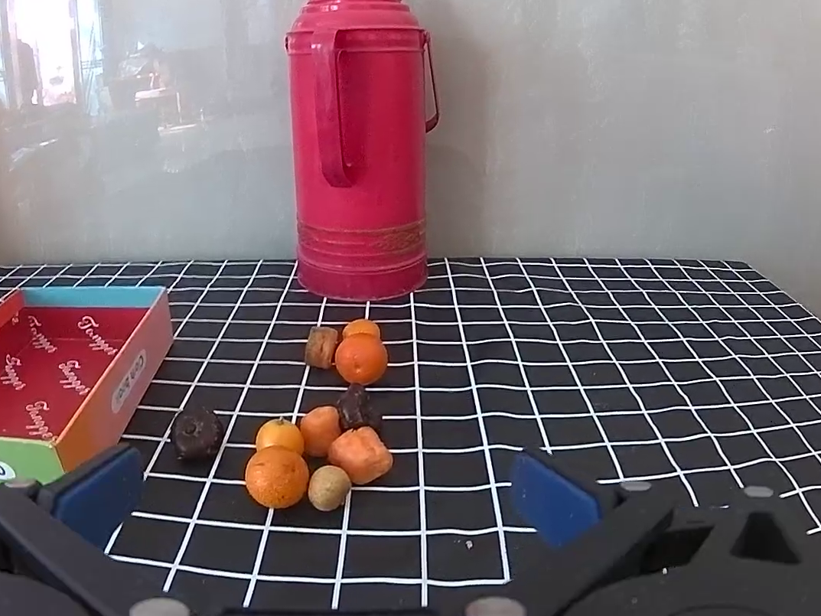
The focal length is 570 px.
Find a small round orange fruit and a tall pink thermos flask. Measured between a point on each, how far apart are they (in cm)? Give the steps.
Small round orange fruit: pixel (277, 474), depth ≈ 32.5 cm
Tall pink thermos flask: pixel (358, 47), depth ≈ 49.6 cm
Gap in the image plane ≈ 35.2 cm
Depth gap = 49.6 - 32.5 = 17.1 cm
Distance = √(gap in the image plane² + depth gap²) = √(35.2² + 17.1²) = 39.1 cm
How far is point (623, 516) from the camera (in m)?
0.073
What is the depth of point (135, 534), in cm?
31.6
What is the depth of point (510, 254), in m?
0.726
